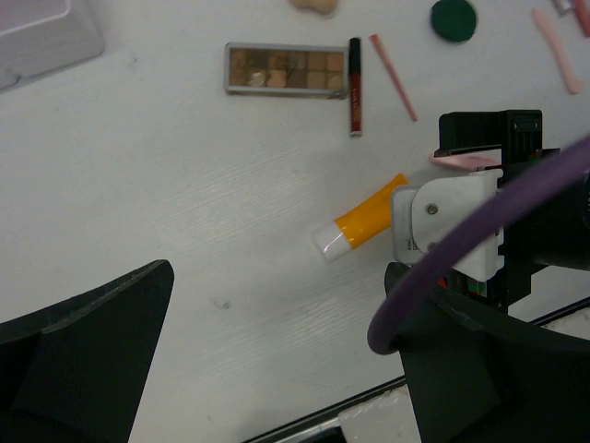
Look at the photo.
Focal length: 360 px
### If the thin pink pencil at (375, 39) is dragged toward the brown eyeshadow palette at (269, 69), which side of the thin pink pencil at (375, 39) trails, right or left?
Right.

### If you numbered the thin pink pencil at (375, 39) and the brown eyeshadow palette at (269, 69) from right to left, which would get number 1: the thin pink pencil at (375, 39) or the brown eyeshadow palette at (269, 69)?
The thin pink pencil.

